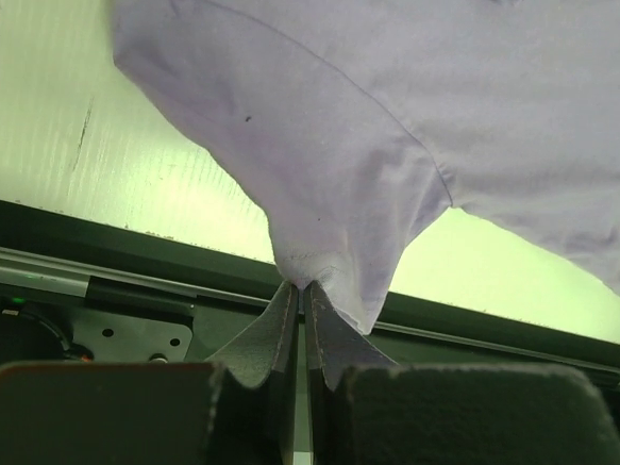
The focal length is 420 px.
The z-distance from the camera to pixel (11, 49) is 180 millimetres.
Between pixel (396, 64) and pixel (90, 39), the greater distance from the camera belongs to pixel (396, 64).
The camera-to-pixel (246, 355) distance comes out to 81 millimetres.
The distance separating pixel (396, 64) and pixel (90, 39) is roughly 151 millimetres.
